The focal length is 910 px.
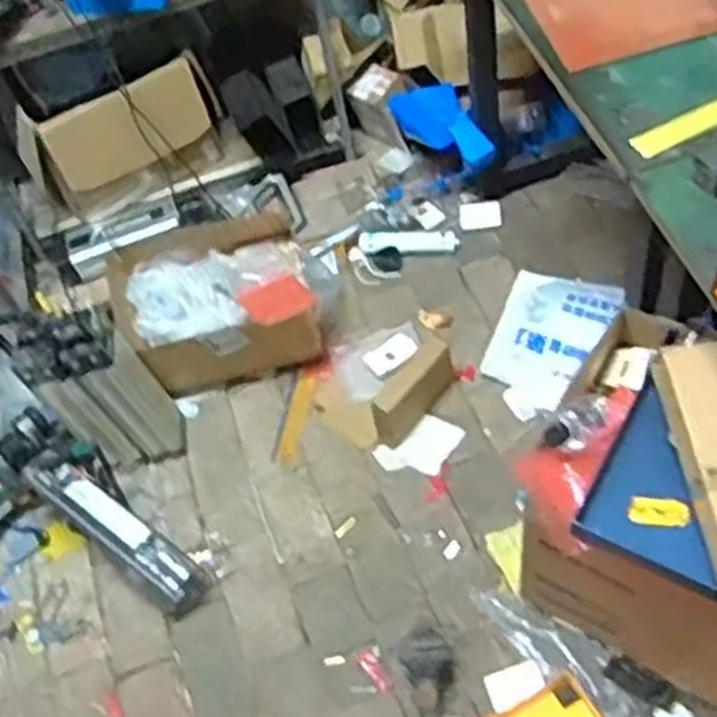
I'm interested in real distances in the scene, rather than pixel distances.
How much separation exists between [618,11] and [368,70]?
35.10 inches

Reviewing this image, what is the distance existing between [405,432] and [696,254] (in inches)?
33.42

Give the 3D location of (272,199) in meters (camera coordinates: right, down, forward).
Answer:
(-0.201, -0.371, 2.146)

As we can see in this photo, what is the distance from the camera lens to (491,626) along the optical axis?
154.8 centimetres

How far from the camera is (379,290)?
6.676 feet

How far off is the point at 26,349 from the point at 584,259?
119.6 cm

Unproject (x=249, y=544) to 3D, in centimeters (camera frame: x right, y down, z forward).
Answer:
(-20.7, 35.3, 171.7)

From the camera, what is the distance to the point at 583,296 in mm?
1867

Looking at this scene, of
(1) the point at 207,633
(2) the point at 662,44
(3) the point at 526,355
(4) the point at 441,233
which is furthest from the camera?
(4) the point at 441,233

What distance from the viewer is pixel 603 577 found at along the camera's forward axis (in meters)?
1.431

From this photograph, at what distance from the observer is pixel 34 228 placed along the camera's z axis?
2157mm

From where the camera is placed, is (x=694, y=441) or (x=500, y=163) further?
(x=500, y=163)

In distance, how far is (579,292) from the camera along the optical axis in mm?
1872

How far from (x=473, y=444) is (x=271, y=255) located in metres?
0.568

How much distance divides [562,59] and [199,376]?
0.950 metres

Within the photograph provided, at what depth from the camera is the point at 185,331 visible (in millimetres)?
1857

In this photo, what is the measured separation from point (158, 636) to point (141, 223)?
3.058 ft

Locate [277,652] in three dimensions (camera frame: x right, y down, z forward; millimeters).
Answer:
(-143, 521, 1598)

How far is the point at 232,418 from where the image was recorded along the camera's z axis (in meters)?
1.941

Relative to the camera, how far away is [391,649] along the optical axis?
156.0 centimetres

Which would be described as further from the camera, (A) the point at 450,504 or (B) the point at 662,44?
(A) the point at 450,504

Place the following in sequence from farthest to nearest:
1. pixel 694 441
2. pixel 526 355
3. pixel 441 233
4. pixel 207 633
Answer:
pixel 441 233 > pixel 526 355 > pixel 207 633 > pixel 694 441
